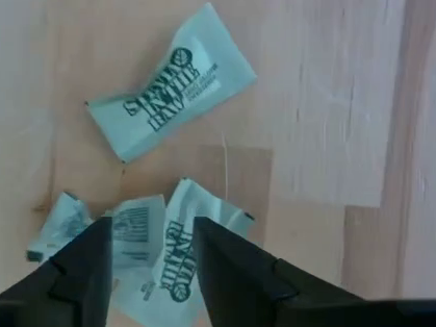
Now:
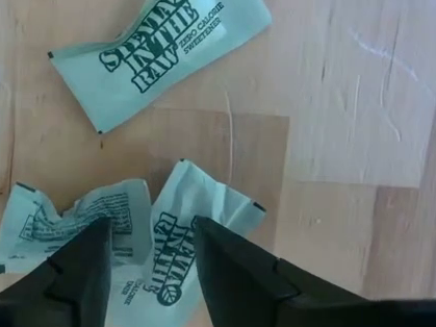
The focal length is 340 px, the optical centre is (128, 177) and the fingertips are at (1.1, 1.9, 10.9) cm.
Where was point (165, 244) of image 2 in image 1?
[174, 247]
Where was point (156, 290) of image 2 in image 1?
[169, 286]
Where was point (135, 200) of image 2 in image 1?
[151, 214]
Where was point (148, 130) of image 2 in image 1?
[160, 160]
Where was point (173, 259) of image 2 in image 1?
[182, 261]
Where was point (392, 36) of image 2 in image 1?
[350, 88]
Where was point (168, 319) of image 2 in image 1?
[180, 314]
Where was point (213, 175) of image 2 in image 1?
[211, 191]
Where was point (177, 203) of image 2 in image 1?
[183, 213]
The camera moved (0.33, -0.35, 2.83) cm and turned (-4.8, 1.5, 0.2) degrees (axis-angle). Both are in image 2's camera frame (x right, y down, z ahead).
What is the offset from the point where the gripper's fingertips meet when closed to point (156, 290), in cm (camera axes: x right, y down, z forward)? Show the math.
Match in image 1: (169, 286)
Lens distortion: small
Without the rotation = (169, 286) rotated by (4.8, -1.5, -0.2) degrees = (159, 255)
Parallax in y = 255 - 290 = -35 px
Pixels from centre = 255 - 177 = 78 px
Depth = (focal length * move down - pixels from centre * move ahead) / parallax = (340 * (-0.35) - 78 * 2.83) / (-35) = (-119 - 220.74) / (-35) = -339.74 / (-35) = 9.7 cm
Right of the camera = (x - centre x) * depth / focal length = (156 - 128) * 9.7 / 340 = 0.8 cm
Down from the camera = (y - centre y) * depth / focal length = (290 - 177) * 9.7 / 340 = 3.2 cm
From the fingertips = (right, down, depth) - fingertips = (0.8, 3.2, 9.7) - (1.1, 1.9, 10.9) = (-0.3, 1.3, -1.2) cm
Is that point where the fingertips would close? yes
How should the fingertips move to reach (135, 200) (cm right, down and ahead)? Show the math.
Match in image 1: (151, 214)
Lens distortion: small
Without the rotation = (151, 214) rotated by (4.8, -1.5, -0.2) degrees = (142, 185)
Parallax in y = 185 - 200 = -15 px
Pixels from centre = 185 - 177 = 8 px
Depth = (focal length * move down - pixels from centre * move ahead) / parallax = (340 * (-0.35) - 8 * 2.83) / (-15) = (-119 - 22.64) / (-15) = -141.64 / (-15) = 9.4 cm
Right of the camera = (x - centre x) * depth / focal length = (135 - 128) * 9.4 / 340 = 0.2 cm
Down from the camera = (y - centre y) * depth / focal length = (200 - 177) * 9.4 / 340 = 0.6 cm
From the fingertips = (right, down, depth) - fingertips = (0.2, 0.6, 9.4) - (1.1, 1.9, 10.9) = (-0.9, -1.3, -1.5) cm
Is that point where the fingertips would close? maybe
